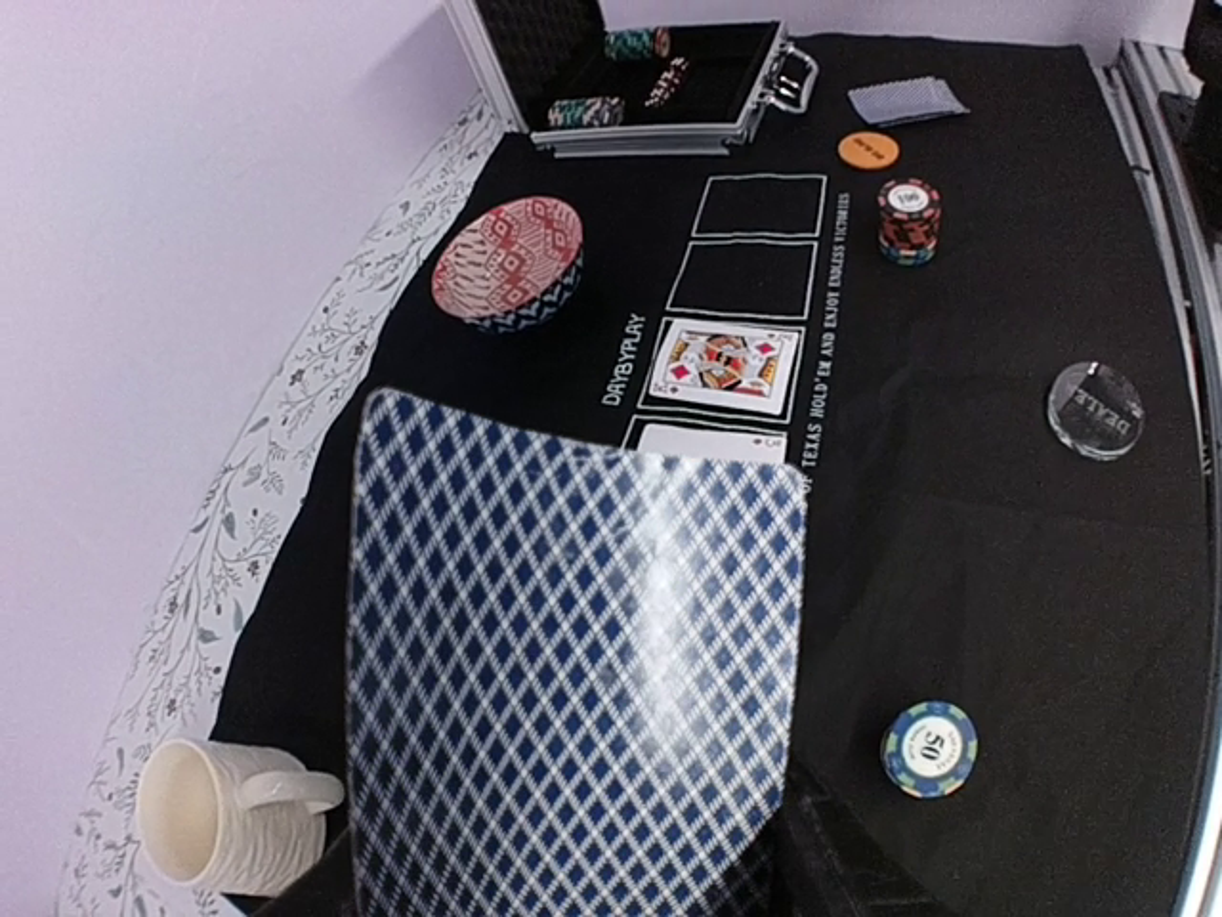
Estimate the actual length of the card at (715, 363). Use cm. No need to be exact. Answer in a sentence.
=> A ruler laid along the card at (715, 363) would read about 9 centimetres.
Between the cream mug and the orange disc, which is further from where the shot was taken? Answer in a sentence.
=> Between the orange disc and the cream mug, the object deeper in the scene is the orange disc.
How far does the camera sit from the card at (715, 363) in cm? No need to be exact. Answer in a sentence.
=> In camera coordinates, the card at (715, 363) has a depth of 40 centimetres.
